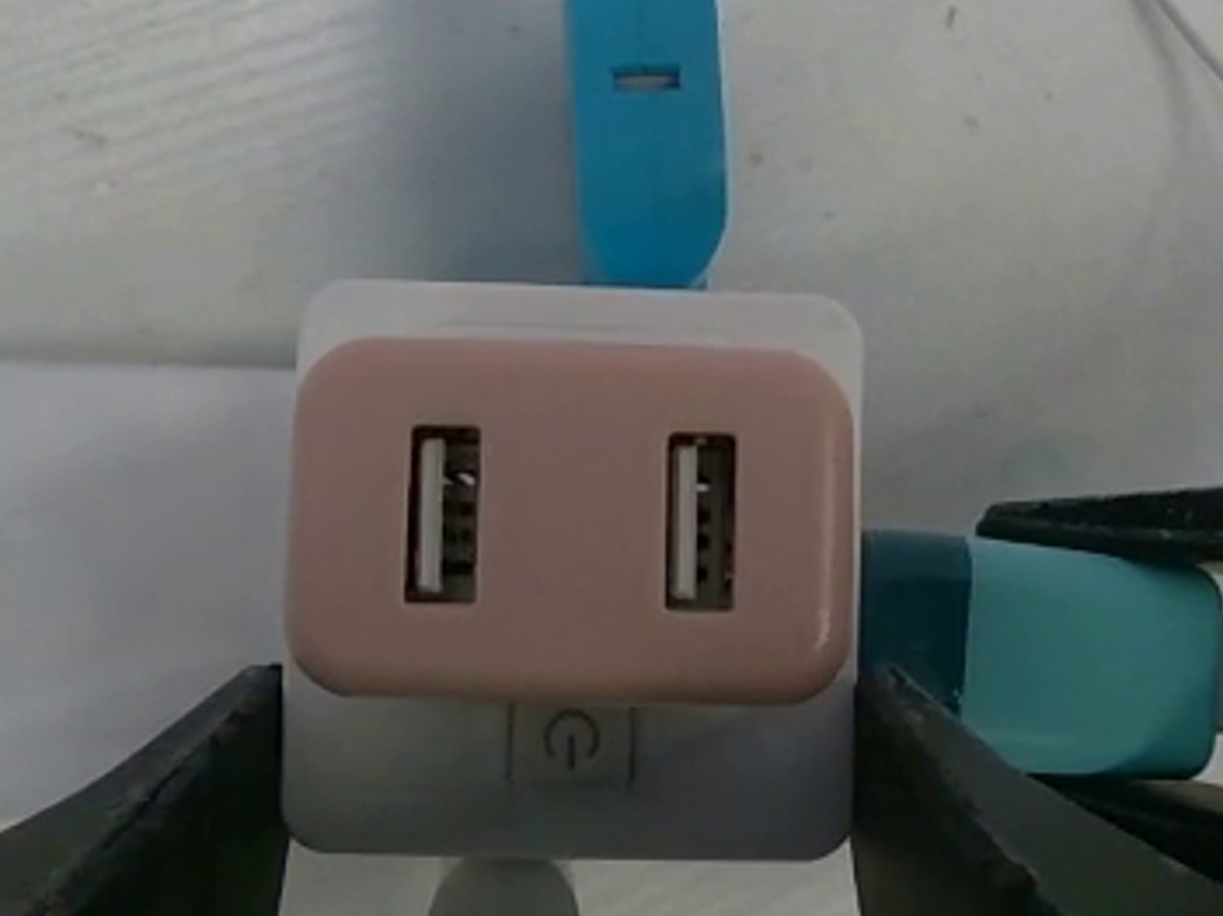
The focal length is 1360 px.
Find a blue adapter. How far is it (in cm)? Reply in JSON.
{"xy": [642, 43], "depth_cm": 14.1}
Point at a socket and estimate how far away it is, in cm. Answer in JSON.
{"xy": [562, 785], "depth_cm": 12.3}
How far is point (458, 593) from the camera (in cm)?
9.3
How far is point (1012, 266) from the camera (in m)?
0.244
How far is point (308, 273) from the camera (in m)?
0.200
